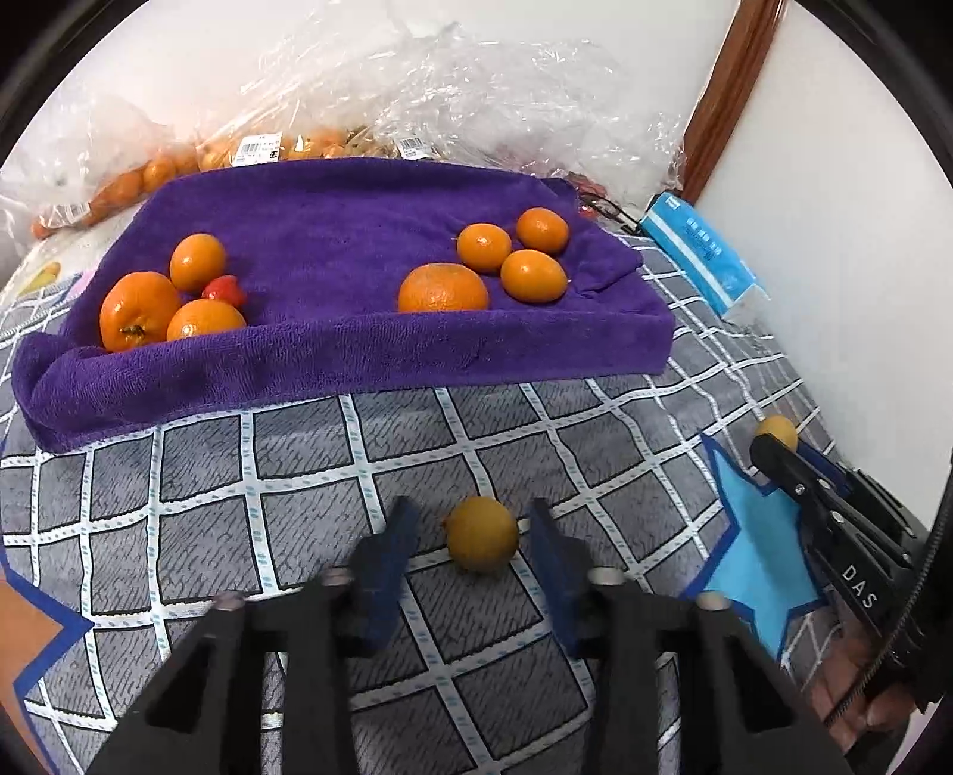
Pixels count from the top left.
1. Determine whether the small yellow fruit at (x=480, y=534) is narrower than 4.3 cm.
yes
2. Which has the larger distance to the camera, the small yellow fruit at (x=480, y=534) or the small red fruit at (x=223, y=293)?
the small red fruit
3. How far is the small red fruit at (x=223, y=293) away from the purple towel at (x=358, y=351), in centimeters?
approx. 7.7 cm
